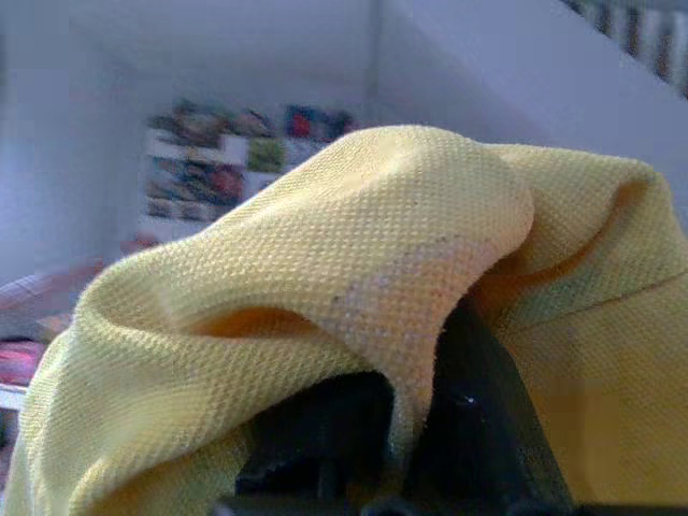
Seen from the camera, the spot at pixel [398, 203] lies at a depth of 6.1 cm.
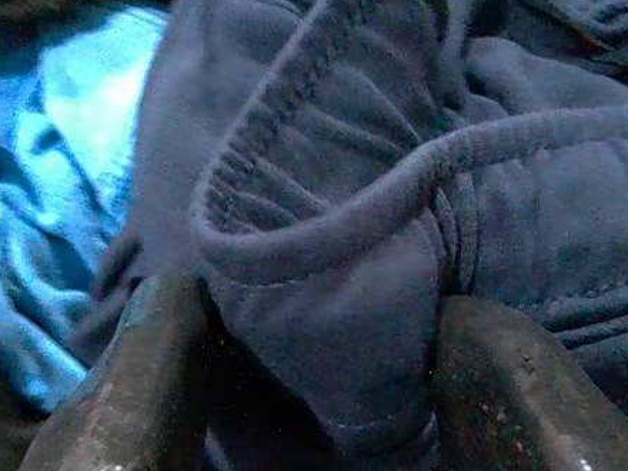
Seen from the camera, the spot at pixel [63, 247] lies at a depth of 13.4 cm.
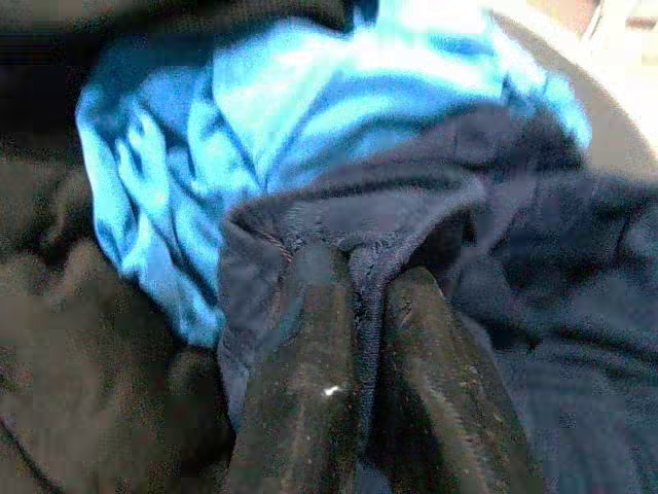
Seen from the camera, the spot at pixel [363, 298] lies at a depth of 6.8 cm.
